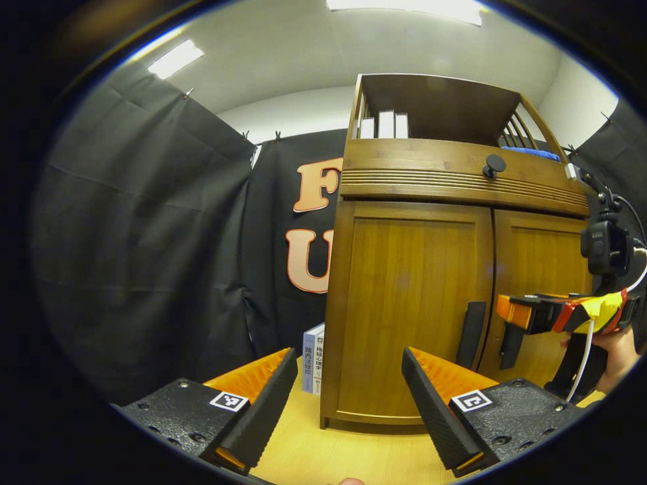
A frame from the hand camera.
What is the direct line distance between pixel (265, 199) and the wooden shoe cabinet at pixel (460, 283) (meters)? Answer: roughly 1.06 m
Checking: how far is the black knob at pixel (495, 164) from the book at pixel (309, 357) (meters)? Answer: roughly 0.69 m
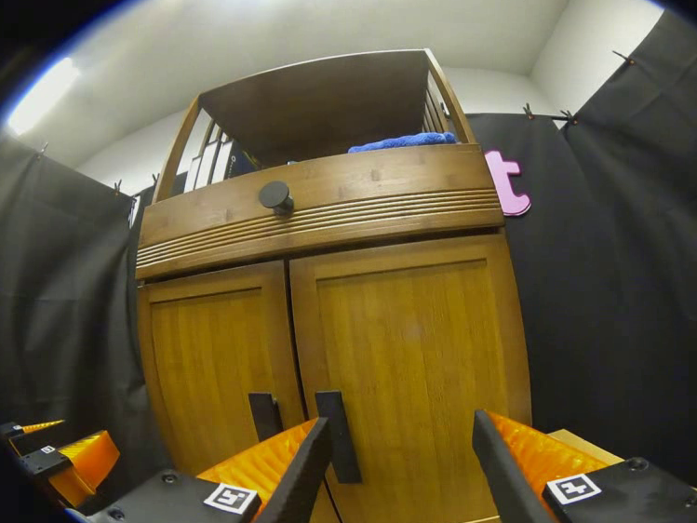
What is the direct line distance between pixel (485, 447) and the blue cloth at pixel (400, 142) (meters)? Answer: roughly 0.47 m
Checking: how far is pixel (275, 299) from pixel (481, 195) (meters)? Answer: roughly 0.31 m
